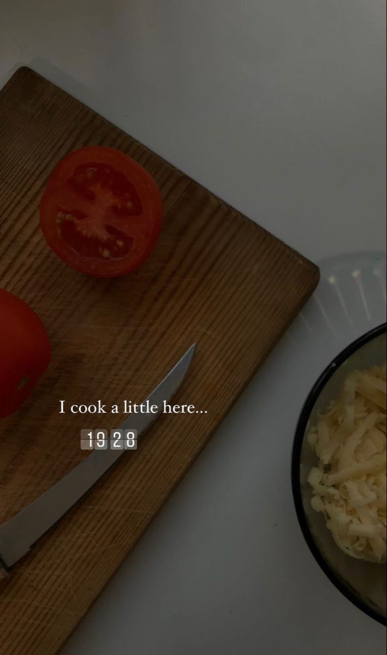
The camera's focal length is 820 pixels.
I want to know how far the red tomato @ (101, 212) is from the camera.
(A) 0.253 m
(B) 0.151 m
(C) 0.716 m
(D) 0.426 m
D
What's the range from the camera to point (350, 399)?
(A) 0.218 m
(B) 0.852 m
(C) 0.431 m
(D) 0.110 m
C
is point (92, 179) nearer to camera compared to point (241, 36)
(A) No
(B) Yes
B
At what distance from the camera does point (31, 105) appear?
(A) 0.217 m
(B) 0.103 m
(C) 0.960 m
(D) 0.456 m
D
